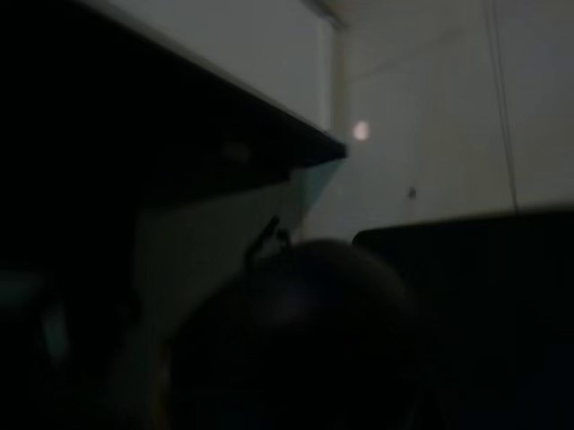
- Give me the depth of the surface at column 519, row 134. Measure in mm.
= 670
- How far away from the viewer does the surface at column 312, row 209 sit, in mm?
= 954
- Need the camera-distance difference: the surface at column 268, row 233 minus the surface at column 488, row 171. Measure in mm.
= 346
